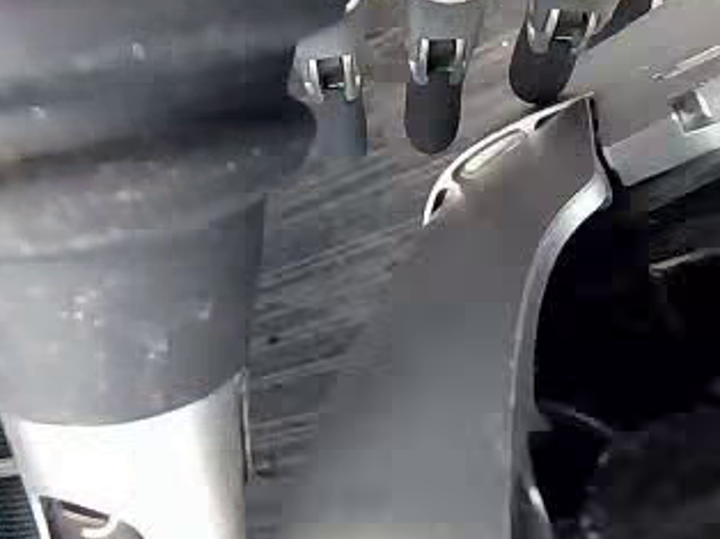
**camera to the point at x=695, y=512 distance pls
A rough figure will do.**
6 cm

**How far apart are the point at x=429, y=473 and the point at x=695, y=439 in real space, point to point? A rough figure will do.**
3 cm

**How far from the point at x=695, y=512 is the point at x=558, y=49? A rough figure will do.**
11 cm

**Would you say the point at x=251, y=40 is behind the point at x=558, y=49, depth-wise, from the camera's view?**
no

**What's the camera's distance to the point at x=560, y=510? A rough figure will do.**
5 cm

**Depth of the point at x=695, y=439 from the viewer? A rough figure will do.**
7 cm

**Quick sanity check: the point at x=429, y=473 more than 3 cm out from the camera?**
yes

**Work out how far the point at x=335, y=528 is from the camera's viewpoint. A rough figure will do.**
6 cm

